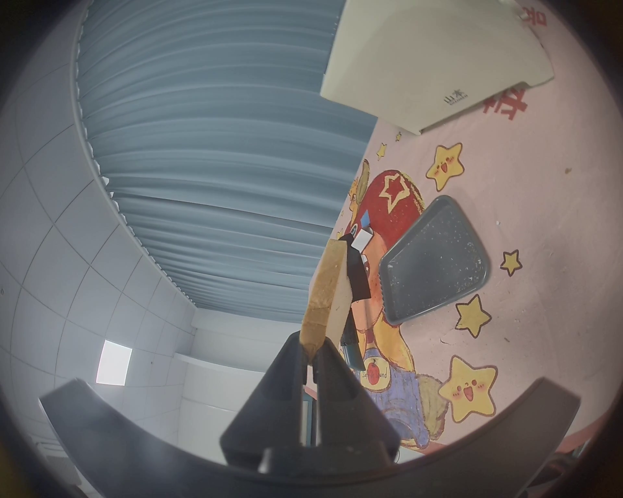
further back: the surface at (413,266) or the surface at (209,276):
the surface at (209,276)
the surface at (251,151) range from camera:
86.1 cm
farther item, the surface at (379,188) vs the surface at (230,376):
the surface at (230,376)
the surface at (434,224) range from camera:
16.4 cm
depth at the surface at (204,226):
133.9 cm
distance between the surface at (204,226) and the surface at (413,266):
158.9 cm
